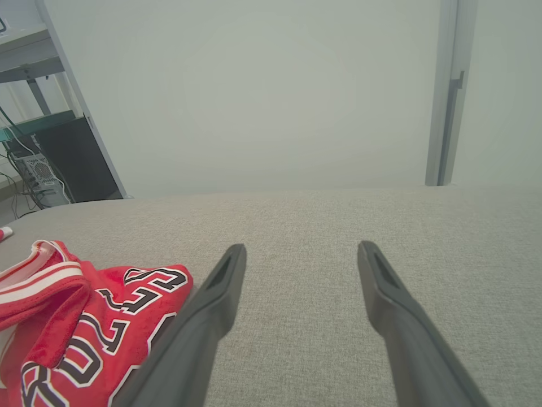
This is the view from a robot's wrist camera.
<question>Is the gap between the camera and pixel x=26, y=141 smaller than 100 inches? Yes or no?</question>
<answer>yes</answer>
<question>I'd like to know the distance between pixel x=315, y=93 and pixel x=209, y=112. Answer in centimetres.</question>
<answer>29.4 centimetres</answer>
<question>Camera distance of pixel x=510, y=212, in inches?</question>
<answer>12.6 inches</answer>
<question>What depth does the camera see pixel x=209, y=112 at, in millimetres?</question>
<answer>800 millimetres</answer>
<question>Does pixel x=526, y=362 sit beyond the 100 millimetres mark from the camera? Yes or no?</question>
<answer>yes</answer>
